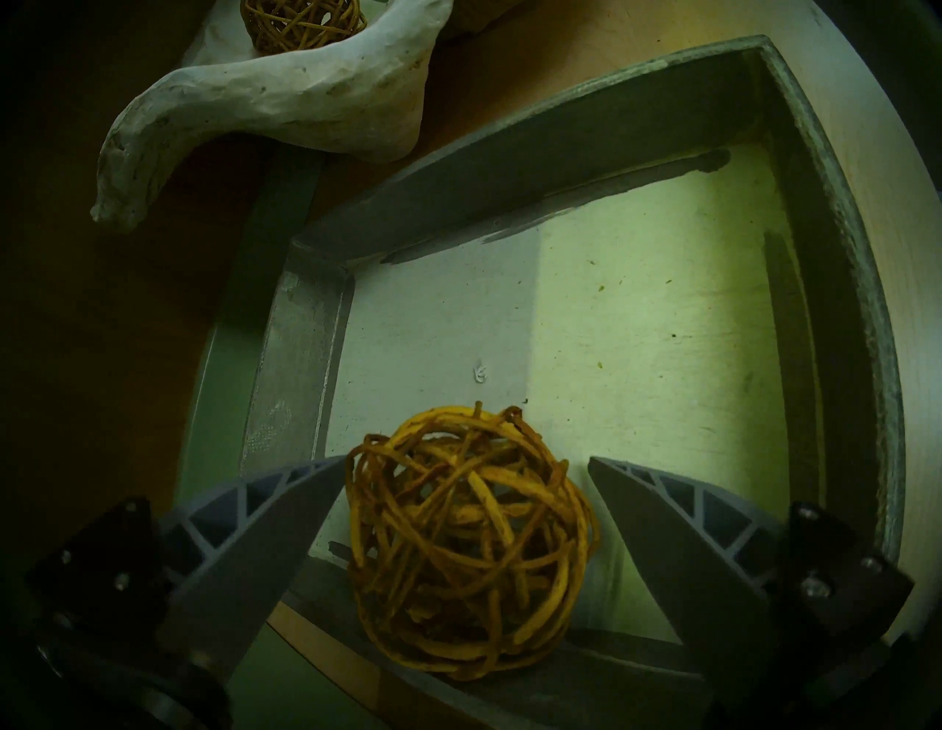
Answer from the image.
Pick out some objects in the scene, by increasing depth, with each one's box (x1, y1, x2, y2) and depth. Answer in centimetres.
- gray metal tray: [242, 37, 904, 727], 11.7 cm
- white driftwood piece: [91, 0, 452, 231], 12.5 cm

